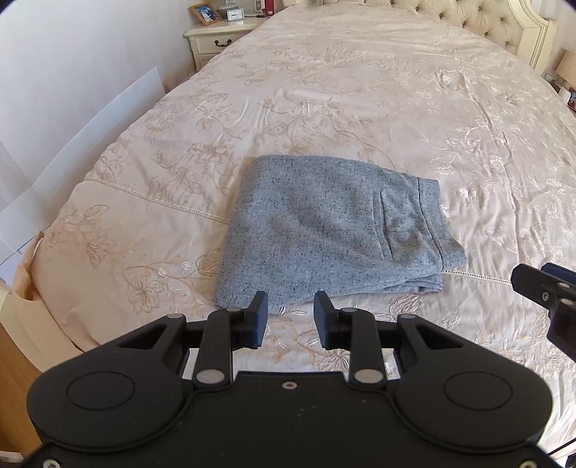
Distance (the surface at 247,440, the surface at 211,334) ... 4.5 centimeters.
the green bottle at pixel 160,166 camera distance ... Not in the image.
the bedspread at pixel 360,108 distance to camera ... 53.5 centimeters.
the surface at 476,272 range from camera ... 33.7 centimeters.
